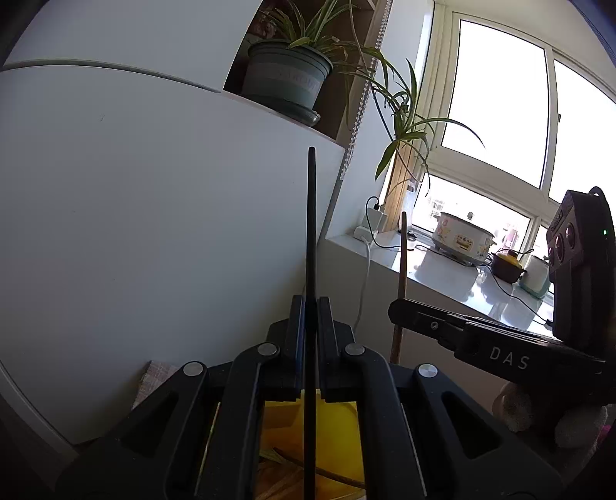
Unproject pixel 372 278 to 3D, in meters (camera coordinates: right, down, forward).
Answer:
(0.128, 0.072, 0.467)

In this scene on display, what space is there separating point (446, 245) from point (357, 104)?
25.08 inches

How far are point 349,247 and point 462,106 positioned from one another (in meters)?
1.045

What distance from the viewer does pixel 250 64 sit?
0.959ft

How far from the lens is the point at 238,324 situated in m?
0.403

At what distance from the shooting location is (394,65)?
0.461m

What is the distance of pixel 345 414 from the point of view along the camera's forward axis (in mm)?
184

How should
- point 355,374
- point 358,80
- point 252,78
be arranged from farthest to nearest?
point 358,80
point 252,78
point 355,374

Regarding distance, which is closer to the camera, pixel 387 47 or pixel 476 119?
pixel 387 47

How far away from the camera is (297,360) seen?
76mm

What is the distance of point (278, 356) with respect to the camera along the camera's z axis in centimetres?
7.7

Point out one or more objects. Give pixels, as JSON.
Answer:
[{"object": "slim black chopstick", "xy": [311, 230]}]

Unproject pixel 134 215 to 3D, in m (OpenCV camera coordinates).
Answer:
(-0.172, -0.028, 0.187)

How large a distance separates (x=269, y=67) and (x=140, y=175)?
246 millimetres

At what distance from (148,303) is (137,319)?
2.7 centimetres

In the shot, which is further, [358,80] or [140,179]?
[358,80]

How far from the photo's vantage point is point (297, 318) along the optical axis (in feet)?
0.321

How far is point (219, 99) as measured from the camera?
0.208m
